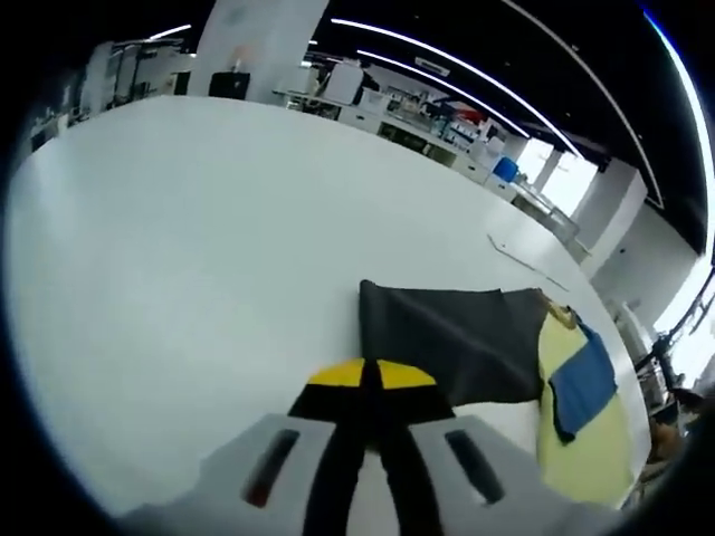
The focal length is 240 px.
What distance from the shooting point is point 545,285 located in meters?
0.392

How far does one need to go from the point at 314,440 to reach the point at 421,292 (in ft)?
0.608

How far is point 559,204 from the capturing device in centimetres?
426.6

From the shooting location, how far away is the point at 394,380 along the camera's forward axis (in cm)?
9.2

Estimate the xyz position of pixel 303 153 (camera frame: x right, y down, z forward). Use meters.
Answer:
(-0.128, -0.215, 0.416)

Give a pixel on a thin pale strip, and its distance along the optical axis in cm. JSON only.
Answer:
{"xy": [520, 261], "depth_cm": 41.3}

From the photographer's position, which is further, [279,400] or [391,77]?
[391,77]

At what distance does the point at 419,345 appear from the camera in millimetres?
163

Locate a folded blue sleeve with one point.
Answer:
(584, 380)

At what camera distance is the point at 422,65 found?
4517 millimetres

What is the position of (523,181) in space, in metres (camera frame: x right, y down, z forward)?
(3.853, -2.013, 4.664)

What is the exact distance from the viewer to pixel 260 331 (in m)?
0.138

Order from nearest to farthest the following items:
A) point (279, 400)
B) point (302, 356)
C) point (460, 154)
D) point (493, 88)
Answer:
point (279, 400) → point (302, 356) → point (460, 154) → point (493, 88)

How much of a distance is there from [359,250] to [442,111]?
21.171 feet

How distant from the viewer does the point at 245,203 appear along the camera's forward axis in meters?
0.232

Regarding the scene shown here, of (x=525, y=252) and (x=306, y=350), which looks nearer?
(x=306, y=350)

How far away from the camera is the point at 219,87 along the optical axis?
1382 mm

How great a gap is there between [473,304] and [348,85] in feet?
7.411

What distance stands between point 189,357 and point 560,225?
10.240 feet

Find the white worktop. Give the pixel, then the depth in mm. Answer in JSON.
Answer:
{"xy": [190, 245], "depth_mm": 162}
